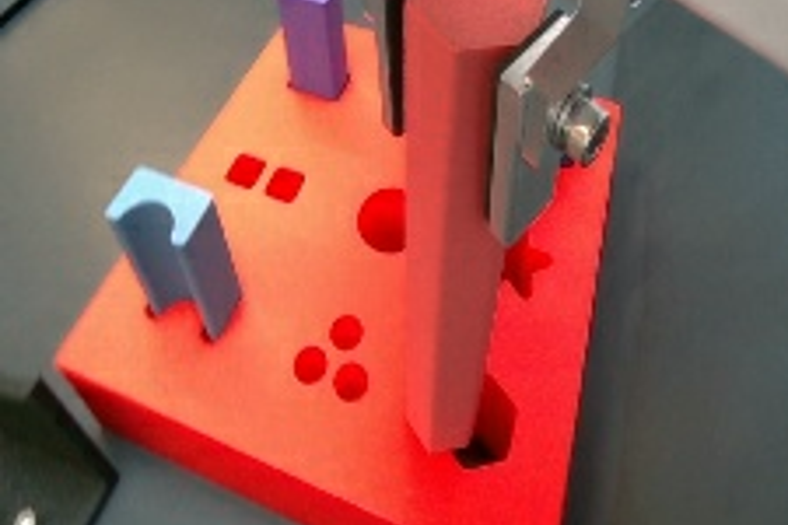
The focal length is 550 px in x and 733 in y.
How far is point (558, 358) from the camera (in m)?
0.253
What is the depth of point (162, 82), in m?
0.421
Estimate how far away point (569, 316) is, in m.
0.264
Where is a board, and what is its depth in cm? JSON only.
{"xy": [250, 376], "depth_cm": 24.4}
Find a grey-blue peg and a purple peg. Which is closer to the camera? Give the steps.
Grey-blue peg: pixel (159, 250), depth ≈ 24.2 cm
Purple peg: pixel (316, 33), depth ≈ 31.1 cm
Comparison: 24.2 < 31.1
Answer: grey-blue peg
